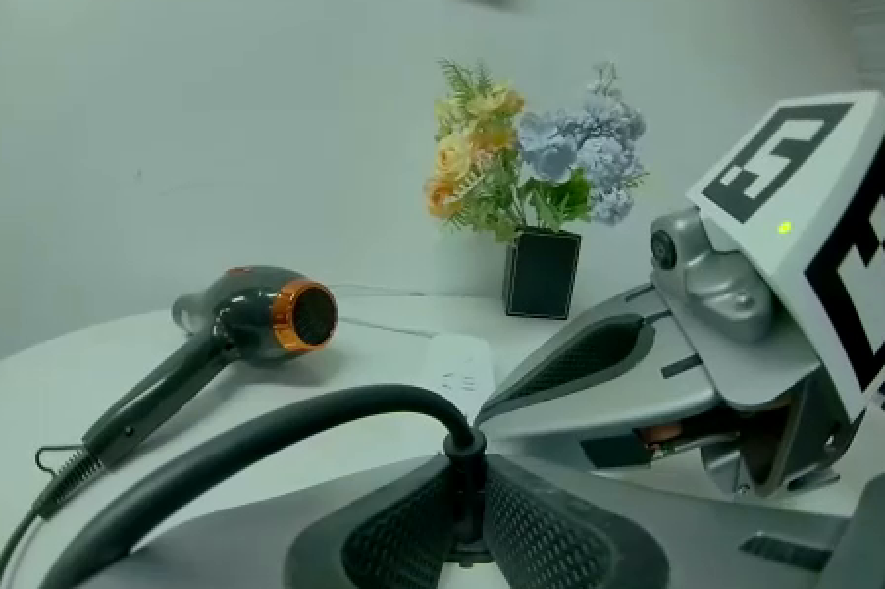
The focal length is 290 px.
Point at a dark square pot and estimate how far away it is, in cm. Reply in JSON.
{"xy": [540, 266], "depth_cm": 38.6}
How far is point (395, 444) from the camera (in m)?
0.189
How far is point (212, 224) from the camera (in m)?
0.387
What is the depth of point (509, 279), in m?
0.405
